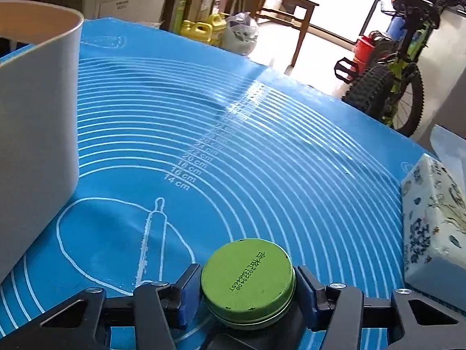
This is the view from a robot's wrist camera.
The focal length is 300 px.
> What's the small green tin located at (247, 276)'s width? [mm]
40
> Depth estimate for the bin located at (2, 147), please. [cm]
9.0
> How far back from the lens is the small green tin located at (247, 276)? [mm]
125
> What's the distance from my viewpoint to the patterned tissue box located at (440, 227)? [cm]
19.0
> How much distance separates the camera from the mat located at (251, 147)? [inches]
10.6
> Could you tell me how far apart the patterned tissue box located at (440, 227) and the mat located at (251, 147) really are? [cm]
17.4
